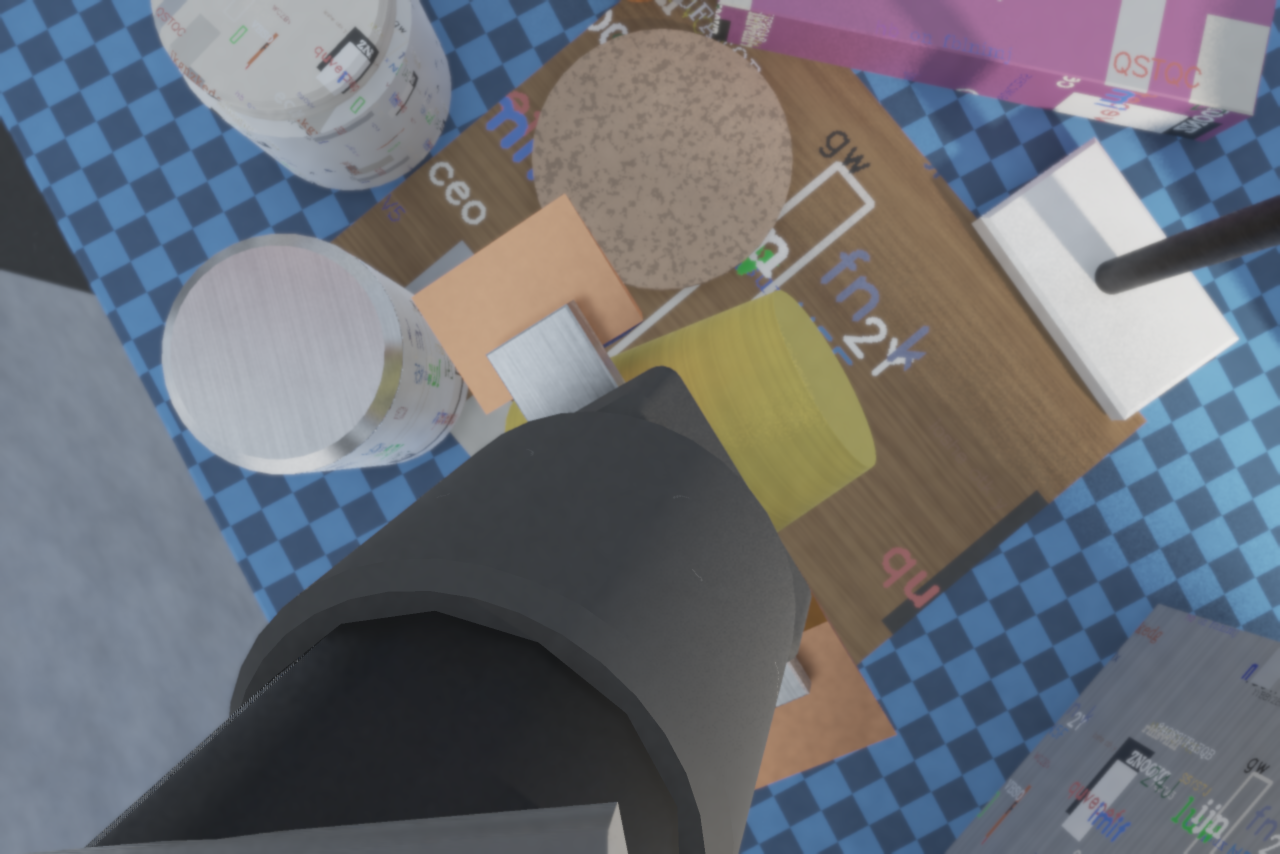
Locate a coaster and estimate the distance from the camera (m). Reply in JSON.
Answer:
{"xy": [666, 155], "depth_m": 0.409}

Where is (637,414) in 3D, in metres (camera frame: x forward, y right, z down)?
(0.198, 0.000, -0.002)

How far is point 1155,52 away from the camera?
378 mm

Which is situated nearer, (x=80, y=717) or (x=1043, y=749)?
(x=1043, y=749)

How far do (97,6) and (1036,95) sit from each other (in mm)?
360

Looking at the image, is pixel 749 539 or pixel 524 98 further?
pixel 524 98

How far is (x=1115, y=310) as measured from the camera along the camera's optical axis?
1.304 feet

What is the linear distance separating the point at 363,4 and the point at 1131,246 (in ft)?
0.925

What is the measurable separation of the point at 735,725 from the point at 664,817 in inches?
0.75

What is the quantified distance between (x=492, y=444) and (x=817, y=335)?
13.0 centimetres

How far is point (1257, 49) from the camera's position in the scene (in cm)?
37.8

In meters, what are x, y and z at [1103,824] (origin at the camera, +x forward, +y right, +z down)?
(0.341, 0.147, 0.126)

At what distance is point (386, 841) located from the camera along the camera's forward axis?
82mm

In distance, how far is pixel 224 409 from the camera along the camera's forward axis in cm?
29.0

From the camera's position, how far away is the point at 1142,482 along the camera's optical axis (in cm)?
41.3

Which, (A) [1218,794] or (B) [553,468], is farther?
(A) [1218,794]

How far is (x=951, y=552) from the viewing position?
411mm

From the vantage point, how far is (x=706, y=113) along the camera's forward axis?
40.9cm
